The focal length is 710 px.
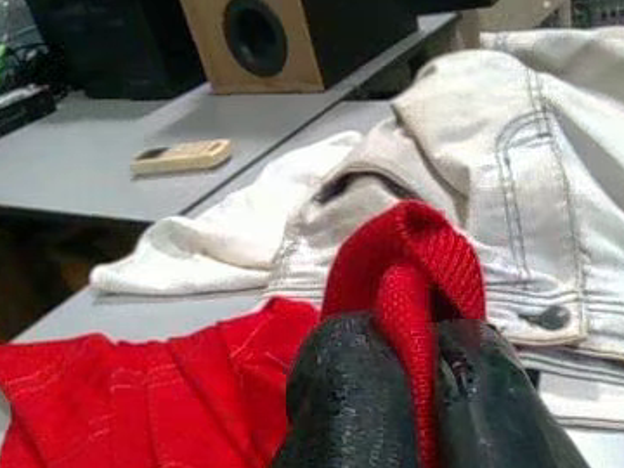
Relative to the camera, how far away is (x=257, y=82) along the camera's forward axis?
3.207 feet

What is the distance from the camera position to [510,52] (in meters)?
0.50

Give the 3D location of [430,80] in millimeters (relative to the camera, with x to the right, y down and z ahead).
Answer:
(84, -107, 495)

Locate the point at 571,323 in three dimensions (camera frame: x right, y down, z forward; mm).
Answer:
(143, 49, 377)

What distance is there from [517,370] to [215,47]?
0.97 meters

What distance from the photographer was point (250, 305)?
20.91 inches

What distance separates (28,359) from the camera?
50.1cm

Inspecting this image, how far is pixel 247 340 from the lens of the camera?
0.42 metres

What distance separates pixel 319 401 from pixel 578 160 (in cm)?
40.7

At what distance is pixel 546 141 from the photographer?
44.3 cm

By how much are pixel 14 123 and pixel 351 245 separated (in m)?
1.15

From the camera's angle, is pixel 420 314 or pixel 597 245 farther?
pixel 597 245

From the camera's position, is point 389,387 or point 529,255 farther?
point 529,255

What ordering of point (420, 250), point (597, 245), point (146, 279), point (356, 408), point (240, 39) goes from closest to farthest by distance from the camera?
point (356, 408)
point (420, 250)
point (597, 245)
point (146, 279)
point (240, 39)

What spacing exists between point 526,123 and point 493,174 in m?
0.05

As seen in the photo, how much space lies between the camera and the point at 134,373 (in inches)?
17.79

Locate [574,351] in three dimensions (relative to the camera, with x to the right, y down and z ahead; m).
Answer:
(0.145, 0.065, 0.376)

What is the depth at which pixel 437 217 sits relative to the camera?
9.2cm

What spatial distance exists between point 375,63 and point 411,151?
0.53 m

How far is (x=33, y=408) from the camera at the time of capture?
1.483 ft

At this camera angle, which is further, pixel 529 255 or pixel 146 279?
pixel 146 279

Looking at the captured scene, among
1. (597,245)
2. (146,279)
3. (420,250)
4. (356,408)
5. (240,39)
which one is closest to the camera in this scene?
(356,408)

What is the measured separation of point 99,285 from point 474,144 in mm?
337
